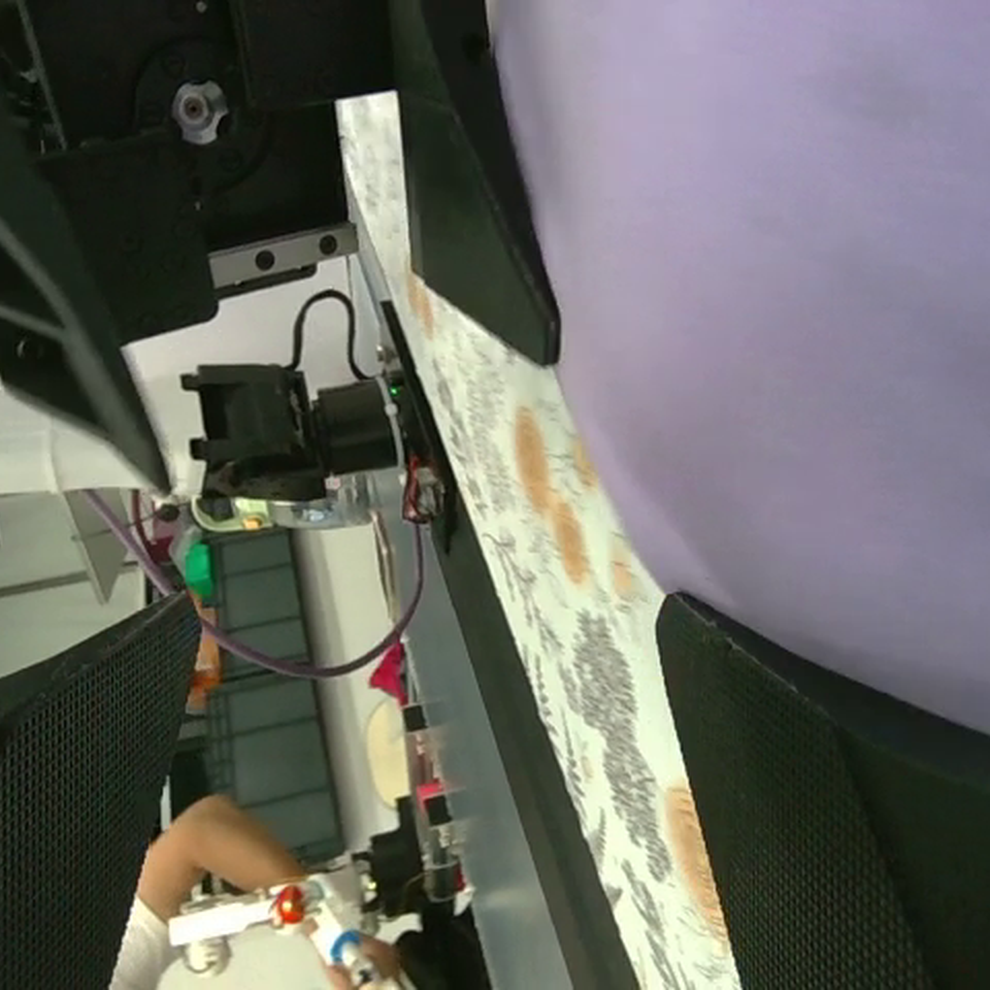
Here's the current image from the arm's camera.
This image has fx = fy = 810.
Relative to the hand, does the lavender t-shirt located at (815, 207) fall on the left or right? Right, as far as I can tell.
